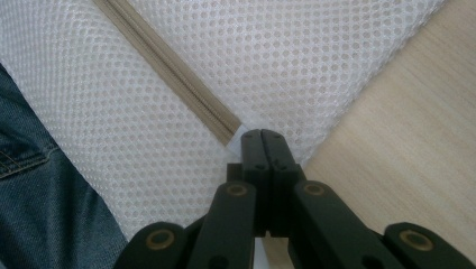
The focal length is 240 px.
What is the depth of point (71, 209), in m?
0.182
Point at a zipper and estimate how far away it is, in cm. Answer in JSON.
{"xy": [168, 67], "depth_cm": 10.1}
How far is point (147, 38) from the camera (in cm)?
10.4
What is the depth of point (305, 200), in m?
0.063
